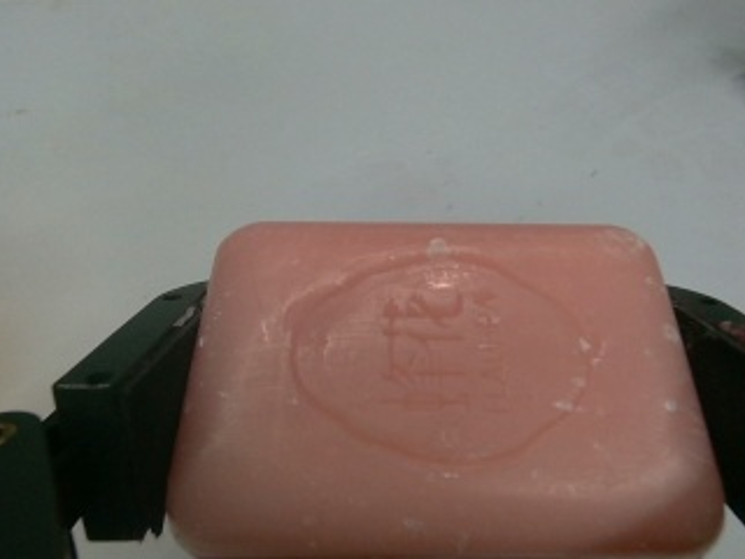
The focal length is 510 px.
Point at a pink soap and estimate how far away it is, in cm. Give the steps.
Pixel: (443, 411)
Endpoints: (189, 390), (692, 390)
Apparent size = 692 - 189 = 503 px
Physical size ≈ 7.2 cm
Distance from the camera = focal length · physical size / apparent size = 510 · 7.2 / 503 = 7.3 cm
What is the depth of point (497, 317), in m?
0.074
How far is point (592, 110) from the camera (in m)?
0.191
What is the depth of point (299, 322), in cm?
7.4
